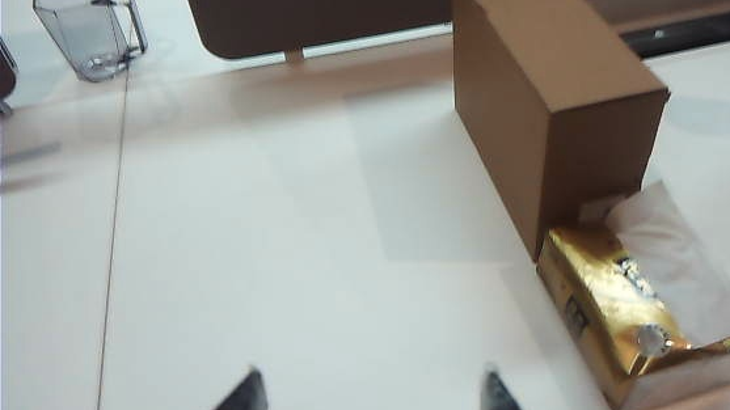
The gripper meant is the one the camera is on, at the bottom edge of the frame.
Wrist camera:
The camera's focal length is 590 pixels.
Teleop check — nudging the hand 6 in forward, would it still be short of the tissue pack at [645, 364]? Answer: yes
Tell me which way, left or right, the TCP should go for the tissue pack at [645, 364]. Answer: right
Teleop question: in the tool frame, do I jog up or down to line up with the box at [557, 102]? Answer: In the tool frame, the vertical direction toward the box at [557, 102] is down.
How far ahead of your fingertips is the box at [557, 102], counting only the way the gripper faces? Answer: 12.4 in in the pointing direction.
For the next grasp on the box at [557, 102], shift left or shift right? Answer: The answer is right.
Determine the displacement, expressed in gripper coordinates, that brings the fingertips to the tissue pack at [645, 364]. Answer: Shift 5.8 in to the right, 9.0 in down and 8.4 in forward.
